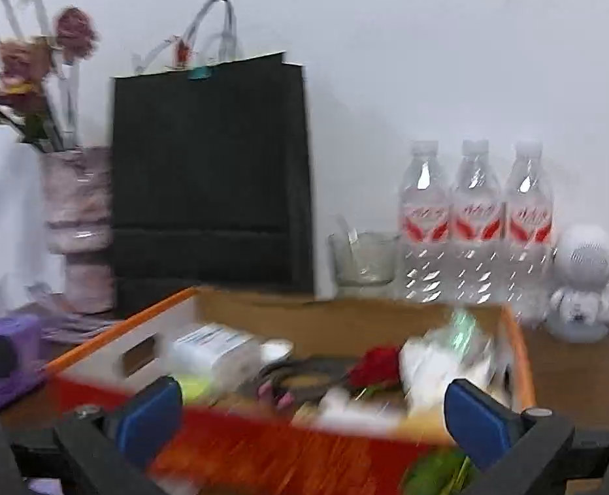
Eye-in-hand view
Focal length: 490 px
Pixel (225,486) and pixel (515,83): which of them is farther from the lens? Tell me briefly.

Pixel (515,83) is farther.

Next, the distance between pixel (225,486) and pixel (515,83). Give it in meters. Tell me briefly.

Straight line: 0.527 meters.

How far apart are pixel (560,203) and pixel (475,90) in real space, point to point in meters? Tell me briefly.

Estimated: 0.174 meters.

